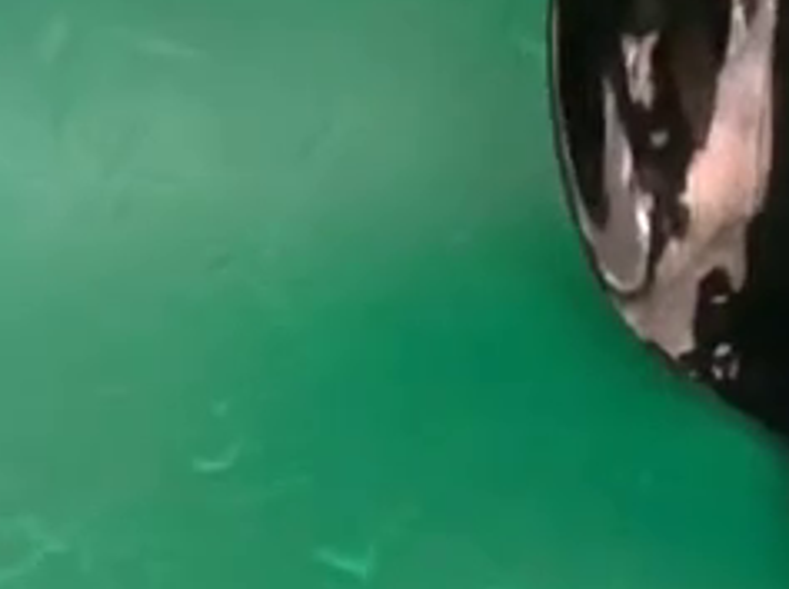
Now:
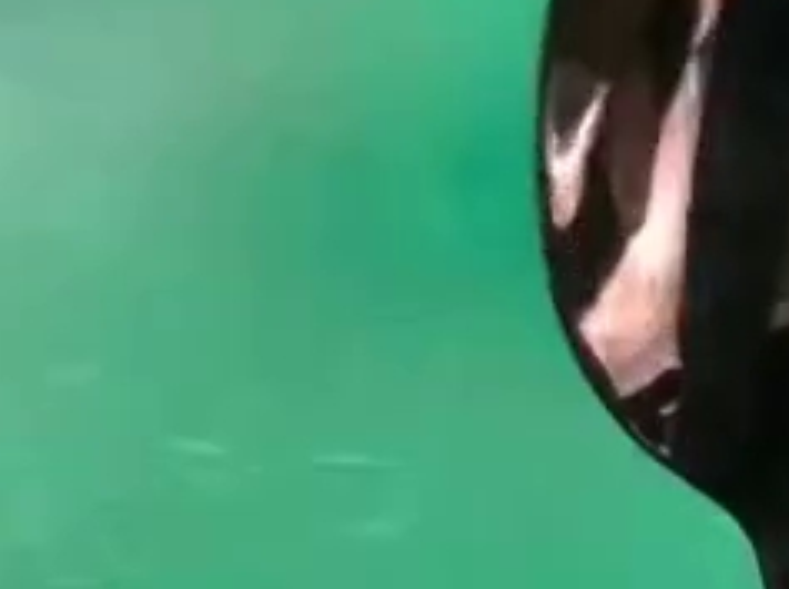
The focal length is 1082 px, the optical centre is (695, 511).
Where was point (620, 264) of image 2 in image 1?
moved
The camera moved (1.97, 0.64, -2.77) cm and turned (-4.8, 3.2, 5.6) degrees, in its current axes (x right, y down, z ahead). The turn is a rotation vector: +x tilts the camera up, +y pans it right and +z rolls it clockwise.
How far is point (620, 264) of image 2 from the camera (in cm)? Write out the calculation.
In image 1: it moved, so can't triangulate
Depth ≈ 9.1 cm
